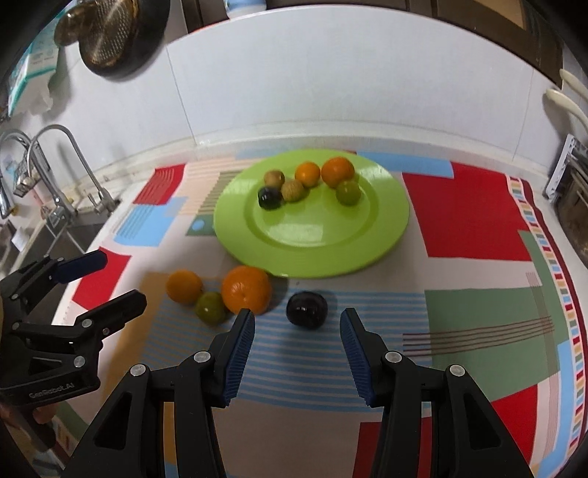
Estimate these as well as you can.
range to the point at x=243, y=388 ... 0.146 m
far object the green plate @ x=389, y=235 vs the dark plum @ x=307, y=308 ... The green plate
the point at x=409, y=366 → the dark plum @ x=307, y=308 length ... 0.098 m
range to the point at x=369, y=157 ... 0.303 m
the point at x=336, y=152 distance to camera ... 0.304 m
